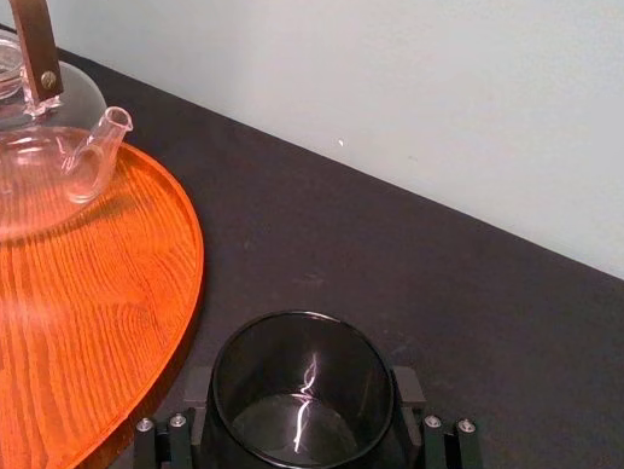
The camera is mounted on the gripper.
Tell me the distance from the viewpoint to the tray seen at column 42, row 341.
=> 8.9 in
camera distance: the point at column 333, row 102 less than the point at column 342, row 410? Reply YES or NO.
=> NO
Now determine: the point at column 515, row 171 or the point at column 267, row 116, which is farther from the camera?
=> The point at column 267, row 116
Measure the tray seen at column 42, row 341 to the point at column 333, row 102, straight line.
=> 10.9 in
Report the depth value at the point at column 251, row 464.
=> 6.1 in
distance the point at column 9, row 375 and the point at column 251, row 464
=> 5.3 in
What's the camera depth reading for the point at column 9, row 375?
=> 8.3 in
